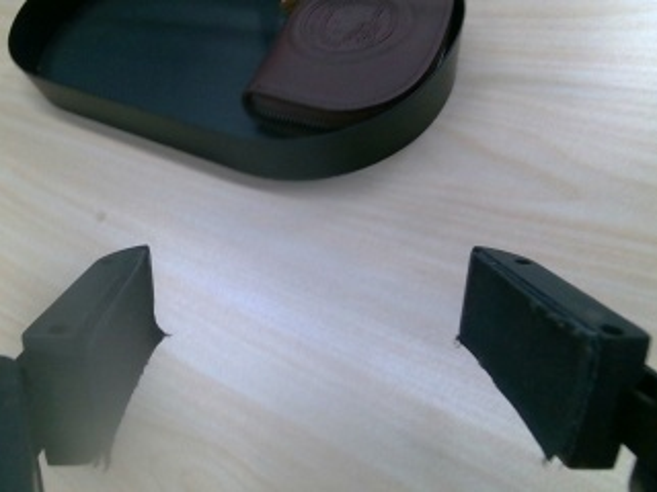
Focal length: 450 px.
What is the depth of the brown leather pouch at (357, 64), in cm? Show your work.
True size ≈ 8.1 cm
Edges: (261, 64), (434, 64)
Size in pixels = 434 − 261 = 173 px
Distance = focal length × true size / size in pixels = 450 × 8.1 / 173 = 21.1 cm
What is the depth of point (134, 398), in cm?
18.2
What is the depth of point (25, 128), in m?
0.289
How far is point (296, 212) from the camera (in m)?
0.208
